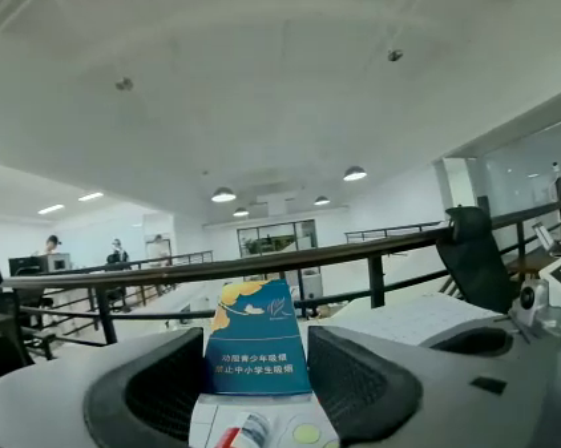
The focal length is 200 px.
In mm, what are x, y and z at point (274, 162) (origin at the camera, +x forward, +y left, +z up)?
(5645, 152, 1754)

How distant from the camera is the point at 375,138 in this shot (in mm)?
4976

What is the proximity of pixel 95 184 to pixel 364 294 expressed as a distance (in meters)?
3.529

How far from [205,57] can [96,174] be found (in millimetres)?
2334

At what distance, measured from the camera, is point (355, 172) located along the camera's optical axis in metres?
4.639

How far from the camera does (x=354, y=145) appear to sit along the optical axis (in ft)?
17.620

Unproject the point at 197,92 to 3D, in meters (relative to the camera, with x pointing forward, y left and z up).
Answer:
(2.765, 1.289, 2.159)

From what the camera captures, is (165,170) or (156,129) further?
(165,170)

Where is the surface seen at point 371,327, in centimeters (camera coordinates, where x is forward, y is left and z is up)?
(60.4, -30.9, -34.0)

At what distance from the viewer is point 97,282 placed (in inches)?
30.43

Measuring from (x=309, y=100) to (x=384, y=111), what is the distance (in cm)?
184.1

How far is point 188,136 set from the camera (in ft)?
12.192

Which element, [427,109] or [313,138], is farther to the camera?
[313,138]

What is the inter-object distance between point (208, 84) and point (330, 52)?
1.939 meters

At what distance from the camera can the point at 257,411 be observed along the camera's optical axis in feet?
0.989

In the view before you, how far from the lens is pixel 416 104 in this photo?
3371 mm

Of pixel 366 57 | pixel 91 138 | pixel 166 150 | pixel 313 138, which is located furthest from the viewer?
pixel 313 138

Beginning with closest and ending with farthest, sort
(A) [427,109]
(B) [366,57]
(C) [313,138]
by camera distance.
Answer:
(B) [366,57]
(A) [427,109]
(C) [313,138]

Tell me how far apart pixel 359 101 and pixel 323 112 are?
2.497 ft

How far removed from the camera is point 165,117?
3037mm

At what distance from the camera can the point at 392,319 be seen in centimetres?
63.1

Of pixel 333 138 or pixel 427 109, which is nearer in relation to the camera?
pixel 427 109

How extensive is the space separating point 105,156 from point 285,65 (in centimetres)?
314.2
